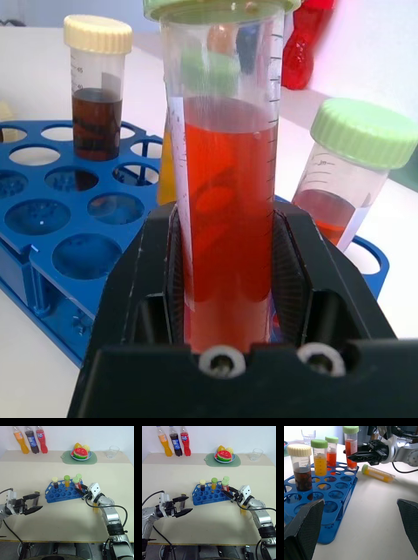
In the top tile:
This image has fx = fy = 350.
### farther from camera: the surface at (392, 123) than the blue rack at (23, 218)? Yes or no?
no

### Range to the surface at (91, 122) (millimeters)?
189

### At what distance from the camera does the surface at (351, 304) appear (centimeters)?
6.4

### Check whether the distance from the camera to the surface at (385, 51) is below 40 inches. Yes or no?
yes

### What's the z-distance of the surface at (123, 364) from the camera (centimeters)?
5.6

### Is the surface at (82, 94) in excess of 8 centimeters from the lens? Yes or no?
yes

